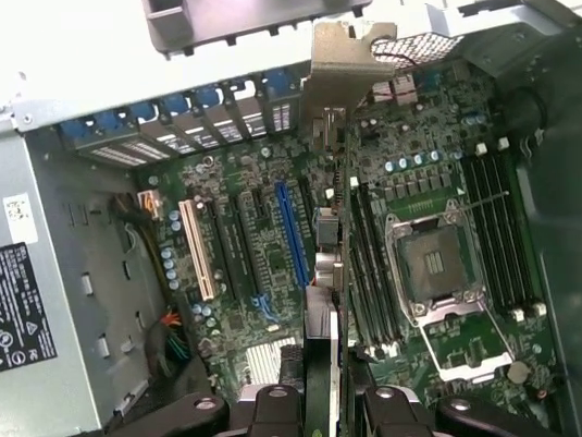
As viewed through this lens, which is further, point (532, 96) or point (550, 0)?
point (532, 96)

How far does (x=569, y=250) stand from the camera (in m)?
0.328

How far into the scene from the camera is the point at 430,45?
0.924 ft

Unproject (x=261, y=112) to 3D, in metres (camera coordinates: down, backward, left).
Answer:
(-0.071, -0.291, 0.020)

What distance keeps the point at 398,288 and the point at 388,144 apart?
0.415 ft

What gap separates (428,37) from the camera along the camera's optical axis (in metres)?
0.243

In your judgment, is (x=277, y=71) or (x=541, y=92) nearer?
(x=277, y=71)

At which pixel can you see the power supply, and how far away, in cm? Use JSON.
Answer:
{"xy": [1, 319], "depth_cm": 22.9}

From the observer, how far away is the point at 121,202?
1.027 feet

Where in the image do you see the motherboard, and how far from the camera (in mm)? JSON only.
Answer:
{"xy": [249, 319], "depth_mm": 374}

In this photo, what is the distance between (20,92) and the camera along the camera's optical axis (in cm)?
25.5

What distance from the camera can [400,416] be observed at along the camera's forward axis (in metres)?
0.096

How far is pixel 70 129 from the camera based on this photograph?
253 mm

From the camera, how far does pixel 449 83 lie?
1.227 ft

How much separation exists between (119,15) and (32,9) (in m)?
0.076

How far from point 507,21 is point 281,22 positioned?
210 mm

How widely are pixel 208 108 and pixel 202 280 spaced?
0.510 ft

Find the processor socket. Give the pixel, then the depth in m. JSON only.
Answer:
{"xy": [431, 265], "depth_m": 0.373}

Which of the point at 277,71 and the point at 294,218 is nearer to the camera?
the point at 277,71

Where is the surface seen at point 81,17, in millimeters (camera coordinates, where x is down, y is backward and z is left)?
(-180, -390, 188)

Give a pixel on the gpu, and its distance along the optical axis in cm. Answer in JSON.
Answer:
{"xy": [324, 396], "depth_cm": 12.8}
